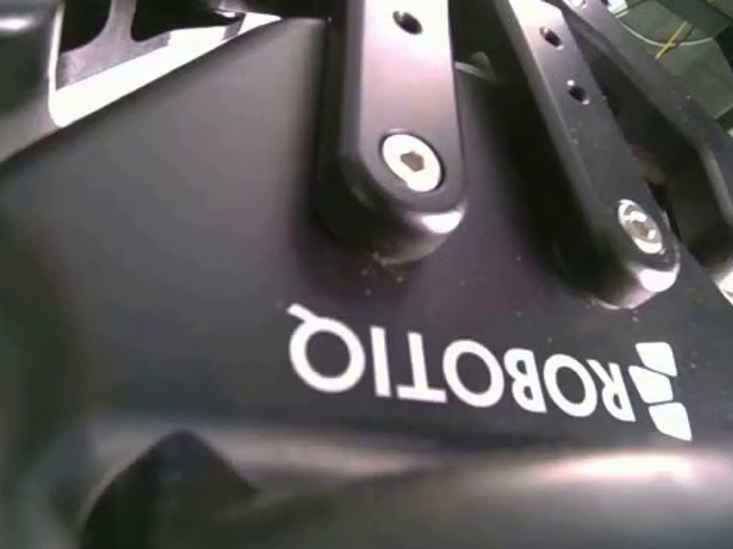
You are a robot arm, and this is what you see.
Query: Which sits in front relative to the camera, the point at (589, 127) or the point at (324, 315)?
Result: point at (324, 315)
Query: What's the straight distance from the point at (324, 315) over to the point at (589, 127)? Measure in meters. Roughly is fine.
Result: 0.06
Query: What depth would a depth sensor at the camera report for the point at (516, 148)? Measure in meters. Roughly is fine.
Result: 0.10
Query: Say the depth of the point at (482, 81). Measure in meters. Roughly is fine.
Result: 0.11
